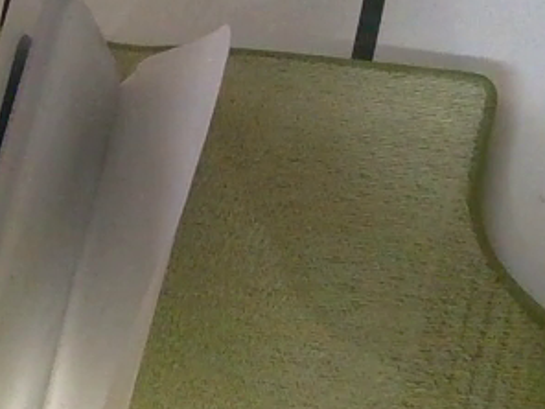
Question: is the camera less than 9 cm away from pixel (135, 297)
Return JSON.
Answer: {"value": false}

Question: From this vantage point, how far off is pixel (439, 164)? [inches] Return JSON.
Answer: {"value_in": 4.4}

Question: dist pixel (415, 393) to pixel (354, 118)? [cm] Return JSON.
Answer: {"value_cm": 4.4}

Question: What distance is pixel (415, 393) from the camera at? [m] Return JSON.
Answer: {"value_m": 0.106}

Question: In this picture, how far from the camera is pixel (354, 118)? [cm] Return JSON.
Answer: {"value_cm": 12.0}

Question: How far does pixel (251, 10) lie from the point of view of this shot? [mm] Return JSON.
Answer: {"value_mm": 135}

